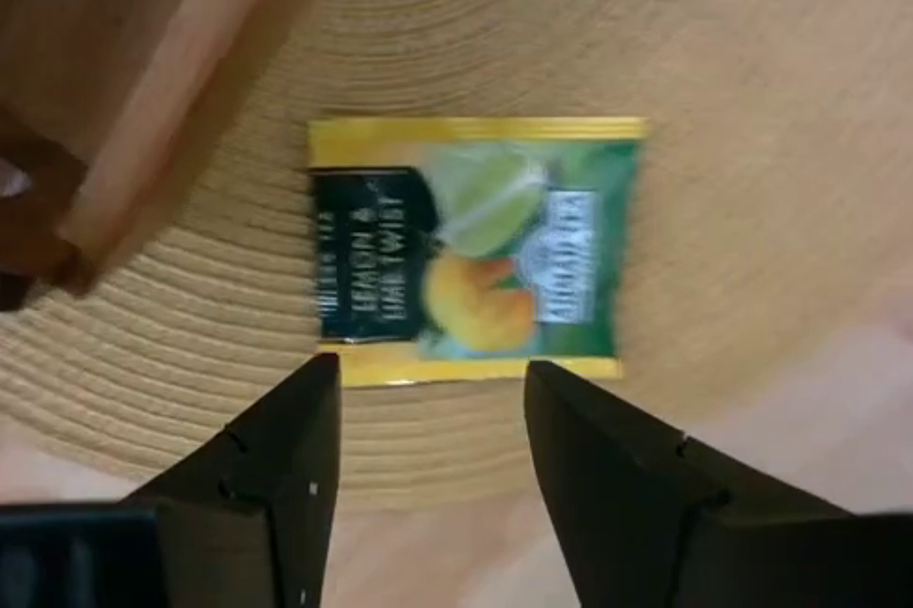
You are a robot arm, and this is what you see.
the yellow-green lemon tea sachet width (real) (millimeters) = 73
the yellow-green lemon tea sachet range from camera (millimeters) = 141
